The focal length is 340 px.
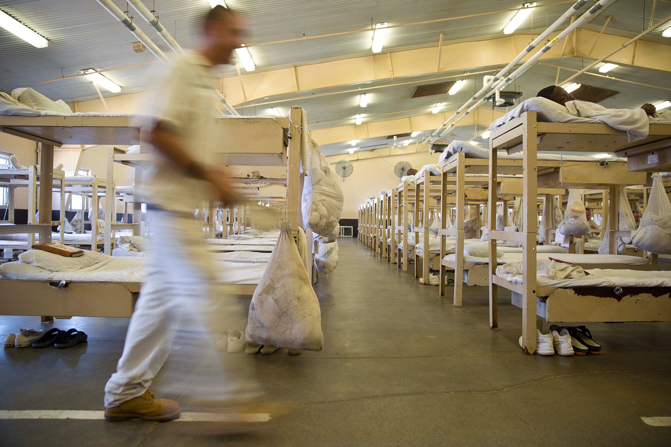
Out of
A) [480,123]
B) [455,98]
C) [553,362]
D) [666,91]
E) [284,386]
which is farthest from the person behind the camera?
[480,123]

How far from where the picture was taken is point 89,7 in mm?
5195

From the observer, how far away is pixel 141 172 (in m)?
4.48

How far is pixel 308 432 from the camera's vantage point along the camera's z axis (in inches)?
52.9

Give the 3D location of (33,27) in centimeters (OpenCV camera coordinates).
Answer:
(-494, -321, 559)

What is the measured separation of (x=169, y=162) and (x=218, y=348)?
893mm

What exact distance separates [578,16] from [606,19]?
0.54 meters

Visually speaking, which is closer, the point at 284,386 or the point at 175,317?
the point at 175,317

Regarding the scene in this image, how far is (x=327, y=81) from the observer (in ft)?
28.4

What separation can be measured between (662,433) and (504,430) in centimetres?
62

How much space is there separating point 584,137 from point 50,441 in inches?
134

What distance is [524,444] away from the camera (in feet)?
4.25

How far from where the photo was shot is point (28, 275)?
2.19m

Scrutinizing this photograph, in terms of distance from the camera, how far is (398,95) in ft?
37.7

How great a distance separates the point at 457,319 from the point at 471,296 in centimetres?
129

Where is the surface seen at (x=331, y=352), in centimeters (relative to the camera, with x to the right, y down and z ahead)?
(-3, 84, 222)

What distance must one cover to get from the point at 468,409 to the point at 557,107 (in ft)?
6.60

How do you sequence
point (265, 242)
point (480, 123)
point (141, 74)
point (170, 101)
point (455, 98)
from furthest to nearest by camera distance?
point (480, 123), point (455, 98), point (141, 74), point (265, 242), point (170, 101)

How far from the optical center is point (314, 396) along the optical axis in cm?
163

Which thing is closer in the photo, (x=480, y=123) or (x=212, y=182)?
(x=212, y=182)

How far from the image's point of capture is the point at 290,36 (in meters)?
6.80

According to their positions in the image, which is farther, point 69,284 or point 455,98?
point 455,98

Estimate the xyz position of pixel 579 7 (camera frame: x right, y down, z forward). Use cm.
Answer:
(423, -374, 592)
